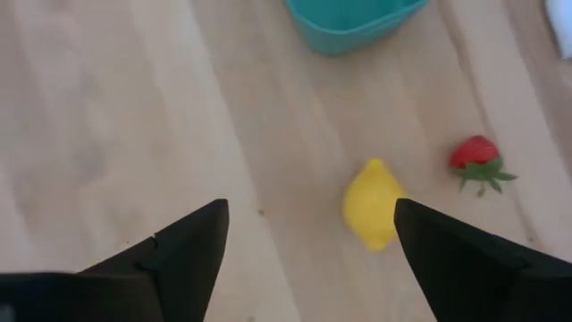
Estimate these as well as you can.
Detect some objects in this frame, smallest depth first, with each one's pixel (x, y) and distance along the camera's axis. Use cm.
yellow lemon: [369, 202]; 19.5 cm
red strawberry: [478, 158]; 19.9 cm

